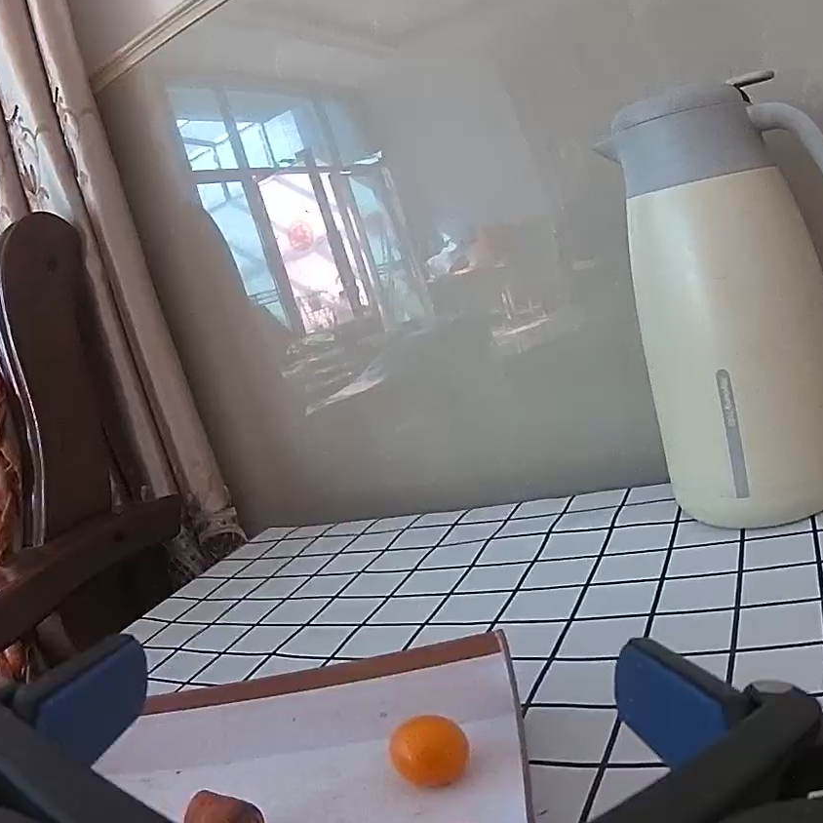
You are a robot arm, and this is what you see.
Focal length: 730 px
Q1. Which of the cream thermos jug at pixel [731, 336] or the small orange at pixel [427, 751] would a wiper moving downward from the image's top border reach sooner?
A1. the cream thermos jug

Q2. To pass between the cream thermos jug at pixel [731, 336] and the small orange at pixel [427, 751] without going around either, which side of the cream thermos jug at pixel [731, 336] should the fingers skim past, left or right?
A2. left

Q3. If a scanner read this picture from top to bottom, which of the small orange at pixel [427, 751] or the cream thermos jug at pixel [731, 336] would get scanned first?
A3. the cream thermos jug

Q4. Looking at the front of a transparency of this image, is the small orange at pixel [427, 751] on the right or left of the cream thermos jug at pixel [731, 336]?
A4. left

